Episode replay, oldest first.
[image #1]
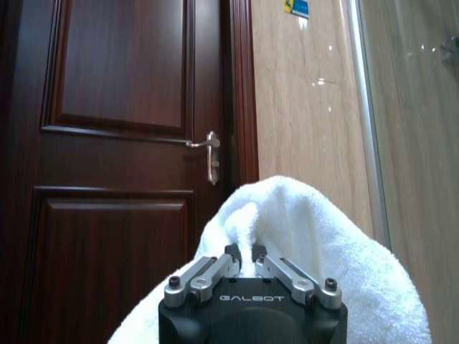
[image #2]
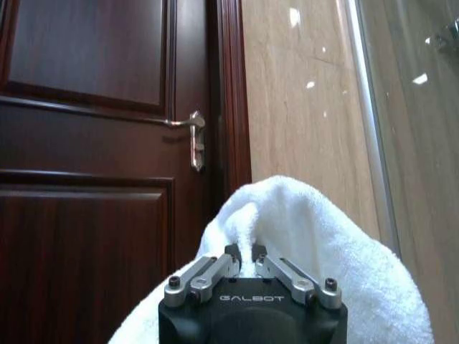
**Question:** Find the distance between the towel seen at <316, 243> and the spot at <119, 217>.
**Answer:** approximately 559 mm

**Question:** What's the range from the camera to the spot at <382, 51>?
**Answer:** approximately 1008 mm

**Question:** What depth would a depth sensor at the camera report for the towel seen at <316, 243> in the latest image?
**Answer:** approximately 203 mm

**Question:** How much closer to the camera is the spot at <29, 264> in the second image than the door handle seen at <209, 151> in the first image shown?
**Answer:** 303 mm

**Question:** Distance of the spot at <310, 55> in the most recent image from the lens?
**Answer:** approximately 850 mm

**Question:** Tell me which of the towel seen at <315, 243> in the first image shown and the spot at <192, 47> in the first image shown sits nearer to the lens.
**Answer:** the towel seen at <315, 243> in the first image shown

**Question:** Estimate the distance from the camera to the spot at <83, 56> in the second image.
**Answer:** approximately 659 mm

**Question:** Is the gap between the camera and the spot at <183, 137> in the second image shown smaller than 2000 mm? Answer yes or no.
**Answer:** yes

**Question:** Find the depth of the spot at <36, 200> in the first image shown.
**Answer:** approximately 656 mm

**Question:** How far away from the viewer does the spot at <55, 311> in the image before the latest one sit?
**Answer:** approximately 636 mm

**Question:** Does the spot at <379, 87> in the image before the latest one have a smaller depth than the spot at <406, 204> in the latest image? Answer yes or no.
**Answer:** no

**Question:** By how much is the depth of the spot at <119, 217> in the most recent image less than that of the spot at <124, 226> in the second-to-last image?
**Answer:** 103 mm

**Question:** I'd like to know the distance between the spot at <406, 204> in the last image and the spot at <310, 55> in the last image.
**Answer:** approximately 559 mm

